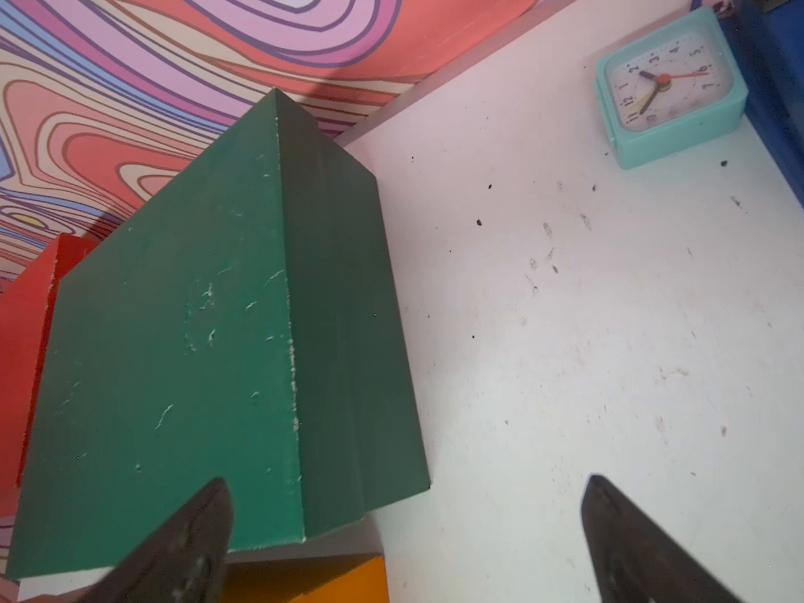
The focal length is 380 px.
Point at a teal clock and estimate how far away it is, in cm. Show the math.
Position in the image: (669, 84)
Edge pixels: (646, 36), (691, 146)
Apparent size = sqrt((691 - 646)**2 + (146 - 36)**2) = 119 px
Real size ~ 6.7 cm
Depth = focal length * real size / apparent size = 380 * 6.7 / 119 = 21.4 cm
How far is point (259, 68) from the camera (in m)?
0.35
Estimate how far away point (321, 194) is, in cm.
26.7
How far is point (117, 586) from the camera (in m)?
0.06
